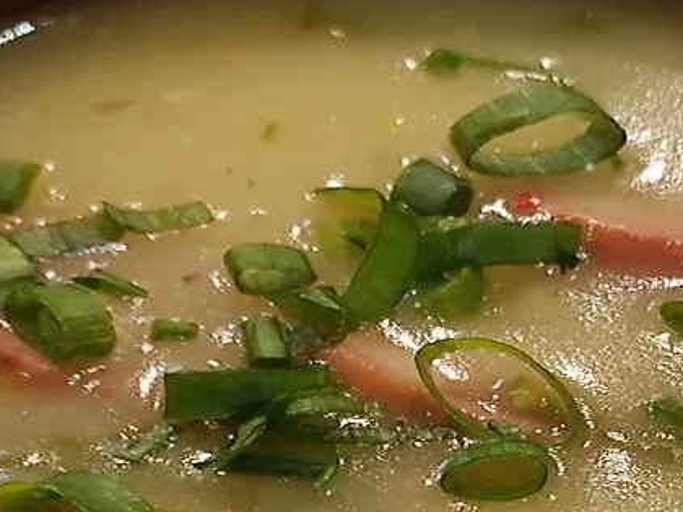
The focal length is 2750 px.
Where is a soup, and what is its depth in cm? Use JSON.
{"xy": [379, 299], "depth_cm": 23.0}
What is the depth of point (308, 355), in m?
0.23
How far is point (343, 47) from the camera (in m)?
0.27
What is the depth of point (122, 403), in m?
0.23
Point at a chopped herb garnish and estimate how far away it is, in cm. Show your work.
Position in the image: (532, 114)
Edge pixels: (451, 137), (623, 129)
Apparent span = sqrt((623 - 451)^2 + (137 - 129)^2) = 172 px
True span: about 1.6 cm
Depth = focal length * true span / apparent span = 2750 * 1.6 / 172 = 25.6 cm
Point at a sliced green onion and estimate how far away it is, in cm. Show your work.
Position in the image: (513, 353)
Edge pixels: (415, 356), (586, 416)
Apparent span = sqrt((586 - 415)^2 + (416 - 356)^2) = 181 px
True span: about 1.5 cm
Depth = focal length * true span / apparent span = 2750 * 1.5 / 181 = 22.8 cm
